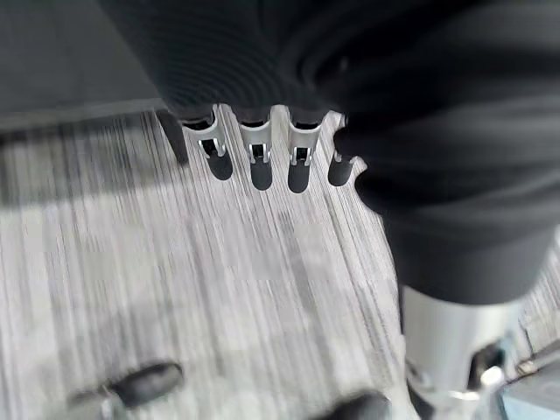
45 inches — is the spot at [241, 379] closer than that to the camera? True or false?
true

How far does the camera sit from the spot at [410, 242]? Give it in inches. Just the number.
2.6

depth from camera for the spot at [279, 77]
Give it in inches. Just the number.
2.8

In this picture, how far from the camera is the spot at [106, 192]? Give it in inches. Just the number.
24.7

